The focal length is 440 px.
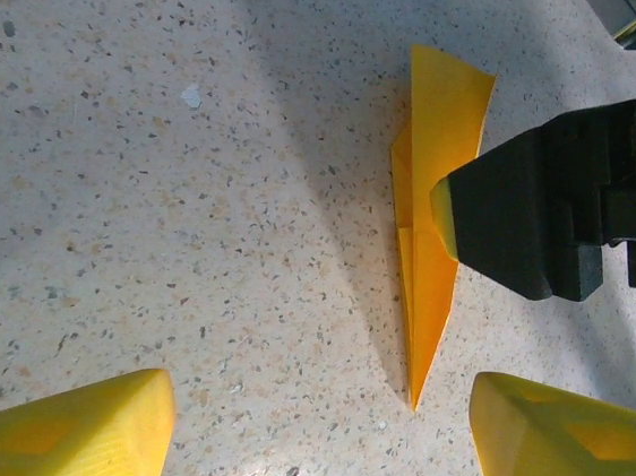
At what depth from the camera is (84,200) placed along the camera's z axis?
15.3 cm

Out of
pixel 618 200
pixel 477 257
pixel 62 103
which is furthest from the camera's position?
pixel 477 257

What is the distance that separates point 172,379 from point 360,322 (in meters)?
0.092

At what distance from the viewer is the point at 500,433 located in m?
0.080

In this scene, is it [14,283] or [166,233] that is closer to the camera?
[14,283]

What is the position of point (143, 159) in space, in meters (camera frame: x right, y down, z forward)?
(-0.066, -0.030, 0.166)

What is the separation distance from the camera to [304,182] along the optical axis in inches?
8.10

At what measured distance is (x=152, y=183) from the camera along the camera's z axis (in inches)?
6.56

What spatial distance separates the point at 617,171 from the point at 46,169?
0.604 ft

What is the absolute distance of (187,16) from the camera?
181 millimetres

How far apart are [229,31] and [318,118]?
56mm

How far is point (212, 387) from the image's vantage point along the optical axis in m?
0.172

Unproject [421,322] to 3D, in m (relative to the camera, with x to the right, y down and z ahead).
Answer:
(0.054, 0.044, 0.229)

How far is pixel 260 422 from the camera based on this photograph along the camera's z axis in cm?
18.1

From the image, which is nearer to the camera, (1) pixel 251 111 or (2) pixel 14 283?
(2) pixel 14 283

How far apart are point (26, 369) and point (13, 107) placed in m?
0.086

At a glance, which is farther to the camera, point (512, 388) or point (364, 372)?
point (364, 372)

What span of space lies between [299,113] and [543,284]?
128mm

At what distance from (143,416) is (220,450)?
104 mm

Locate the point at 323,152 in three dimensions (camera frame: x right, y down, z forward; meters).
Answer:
(0.002, -0.042, 0.214)

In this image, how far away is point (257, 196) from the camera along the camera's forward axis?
0.628 ft

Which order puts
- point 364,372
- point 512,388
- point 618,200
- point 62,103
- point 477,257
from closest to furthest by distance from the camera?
point 512,388 → point 618,200 → point 62,103 → point 477,257 → point 364,372

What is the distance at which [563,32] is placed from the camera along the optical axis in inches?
14.57
